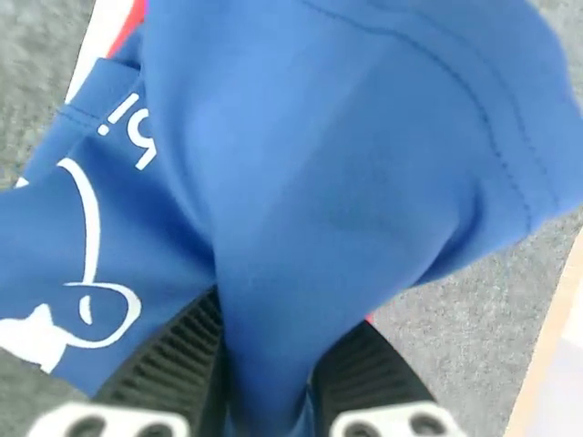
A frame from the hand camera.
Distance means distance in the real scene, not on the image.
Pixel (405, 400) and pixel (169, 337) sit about 5.5 centimeters from each other.
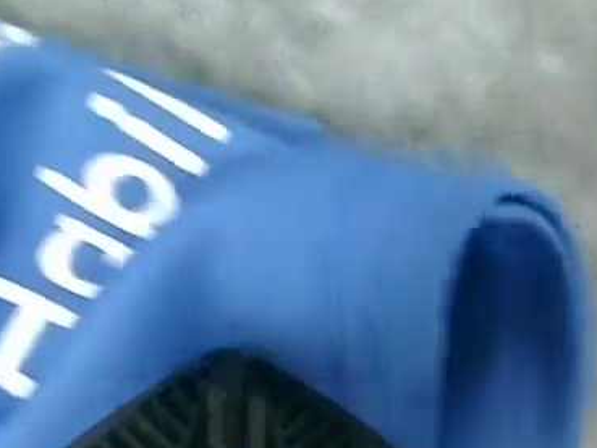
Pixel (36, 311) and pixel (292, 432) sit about 5.1 centimeters from each other.
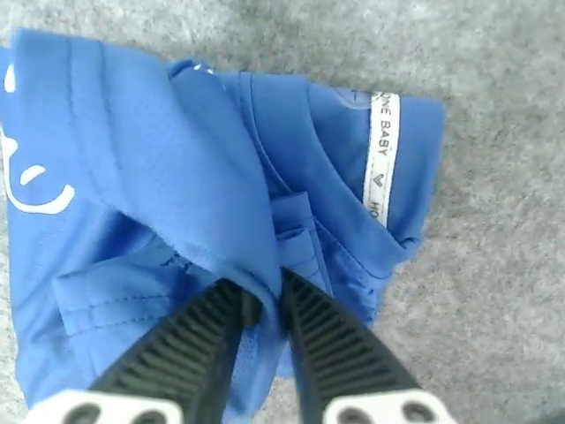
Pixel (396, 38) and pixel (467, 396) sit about 18.0 centimeters from each other.
